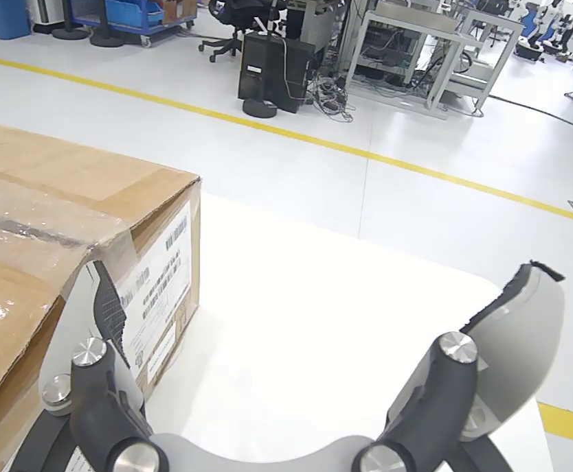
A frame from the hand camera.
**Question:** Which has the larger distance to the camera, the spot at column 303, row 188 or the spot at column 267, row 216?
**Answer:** spot at column 303, row 188

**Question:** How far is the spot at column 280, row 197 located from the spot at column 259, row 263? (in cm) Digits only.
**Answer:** 116.6

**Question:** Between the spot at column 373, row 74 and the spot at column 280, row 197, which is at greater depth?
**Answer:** spot at column 373, row 74

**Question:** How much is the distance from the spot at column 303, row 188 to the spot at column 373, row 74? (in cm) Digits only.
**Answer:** 214.9

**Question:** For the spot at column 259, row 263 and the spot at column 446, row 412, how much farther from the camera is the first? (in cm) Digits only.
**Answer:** 34.8

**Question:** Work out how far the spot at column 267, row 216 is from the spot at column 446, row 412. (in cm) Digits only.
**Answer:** 42.5

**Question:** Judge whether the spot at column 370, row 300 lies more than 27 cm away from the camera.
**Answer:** yes

